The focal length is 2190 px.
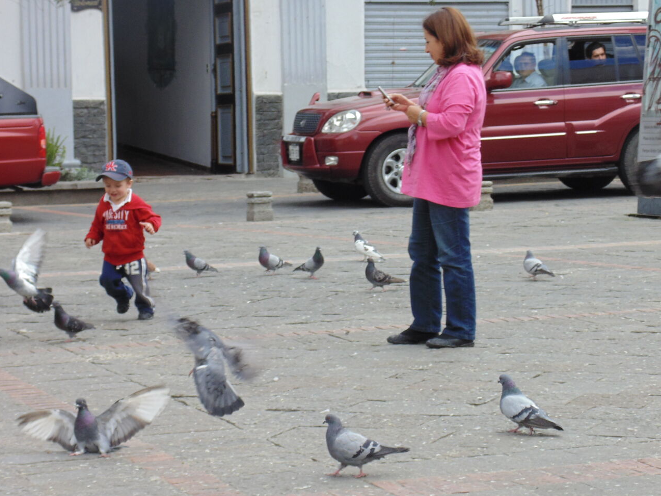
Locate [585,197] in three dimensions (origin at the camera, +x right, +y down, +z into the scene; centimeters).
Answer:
(318, -63, 2716)

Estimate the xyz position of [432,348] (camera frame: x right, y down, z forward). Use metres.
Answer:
(0.53, 0.52, 11.37)

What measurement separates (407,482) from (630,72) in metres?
18.8

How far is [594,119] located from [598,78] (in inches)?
23.6

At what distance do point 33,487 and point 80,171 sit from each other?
74.6ft

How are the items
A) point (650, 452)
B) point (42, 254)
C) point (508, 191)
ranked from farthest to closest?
1. point (508, 191)
2. point (42, 254)
3. point (650, 452)

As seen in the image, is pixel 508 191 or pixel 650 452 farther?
pixel 508 191

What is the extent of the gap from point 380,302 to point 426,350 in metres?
2.79

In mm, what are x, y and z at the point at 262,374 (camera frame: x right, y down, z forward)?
(-322, 600, 10353)

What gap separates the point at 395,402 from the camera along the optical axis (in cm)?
933

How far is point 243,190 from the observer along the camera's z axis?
30.5 meters

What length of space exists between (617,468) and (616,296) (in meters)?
6.48

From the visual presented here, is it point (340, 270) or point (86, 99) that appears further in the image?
point (86, 99)

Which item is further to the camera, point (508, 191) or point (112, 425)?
point (508, 191)

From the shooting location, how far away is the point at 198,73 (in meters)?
37.3

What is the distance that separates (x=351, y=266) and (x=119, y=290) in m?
3.83

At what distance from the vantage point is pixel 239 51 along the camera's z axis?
1351 inches

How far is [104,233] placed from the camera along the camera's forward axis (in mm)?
13390

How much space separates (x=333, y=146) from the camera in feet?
79.1

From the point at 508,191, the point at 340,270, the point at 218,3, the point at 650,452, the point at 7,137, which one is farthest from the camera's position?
the point at 218,3

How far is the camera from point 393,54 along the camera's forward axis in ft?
116

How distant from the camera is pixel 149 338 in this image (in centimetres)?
1215

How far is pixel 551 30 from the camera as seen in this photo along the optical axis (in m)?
25.2
